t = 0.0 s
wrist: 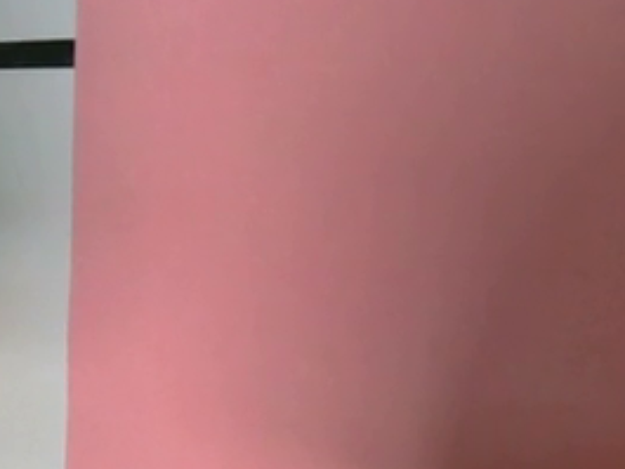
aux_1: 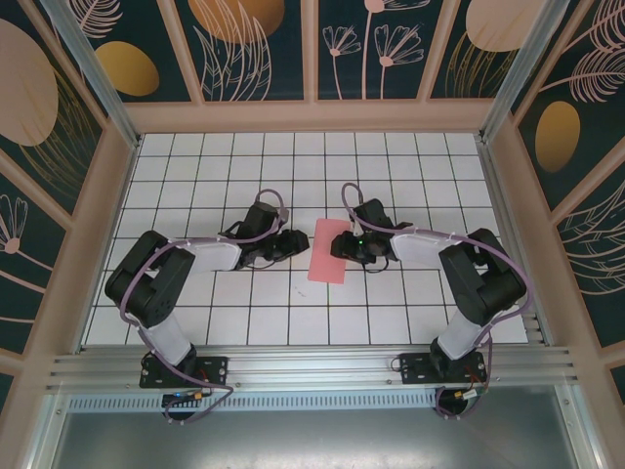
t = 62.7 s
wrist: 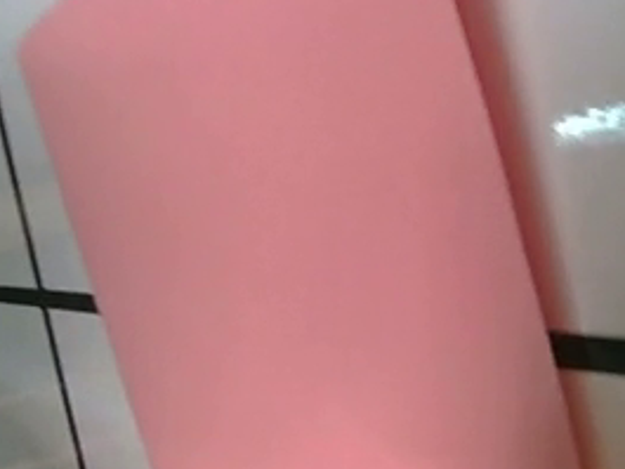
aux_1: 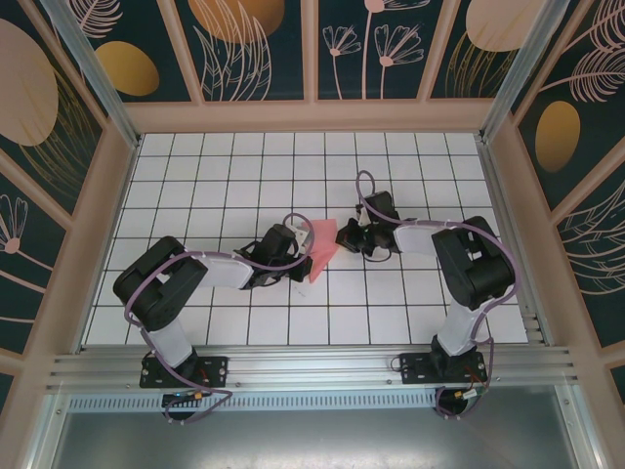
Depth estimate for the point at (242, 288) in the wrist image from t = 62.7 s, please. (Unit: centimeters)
That's 13.6 cm.

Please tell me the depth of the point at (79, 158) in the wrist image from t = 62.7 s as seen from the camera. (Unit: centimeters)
Maybe 16.6 cm.

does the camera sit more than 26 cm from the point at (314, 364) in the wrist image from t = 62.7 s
no

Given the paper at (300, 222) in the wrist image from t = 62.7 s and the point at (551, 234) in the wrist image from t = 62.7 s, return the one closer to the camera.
The closer one is the point at (551, 234) in the wrist image from t = 62.7 s.

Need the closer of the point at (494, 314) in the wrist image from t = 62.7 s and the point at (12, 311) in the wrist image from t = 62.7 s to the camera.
The point at (494, 314) in the wrist image from t = 62.7 s is closer to the camera.

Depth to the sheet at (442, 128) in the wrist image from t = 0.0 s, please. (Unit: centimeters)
Looks like 10.1 cm.

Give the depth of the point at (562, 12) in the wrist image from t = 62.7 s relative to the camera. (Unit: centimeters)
Depth: 8.5 cm.

